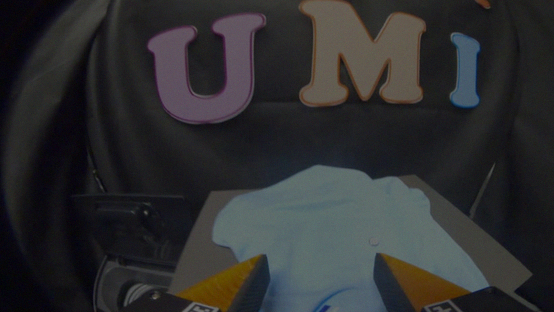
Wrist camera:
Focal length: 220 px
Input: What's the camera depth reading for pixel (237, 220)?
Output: Roughly 21.9cm.
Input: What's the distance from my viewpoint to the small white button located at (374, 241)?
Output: Looks like 16.1cm.
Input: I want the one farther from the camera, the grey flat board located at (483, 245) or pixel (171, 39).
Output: I think pixel (171, 39).
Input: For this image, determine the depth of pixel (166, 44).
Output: The depth is 43.2cm.
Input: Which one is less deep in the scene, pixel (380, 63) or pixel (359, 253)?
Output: Closer: pixel (359, 253)
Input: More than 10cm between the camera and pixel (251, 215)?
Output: yes
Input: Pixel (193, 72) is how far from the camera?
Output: 46.6cm from the camera.
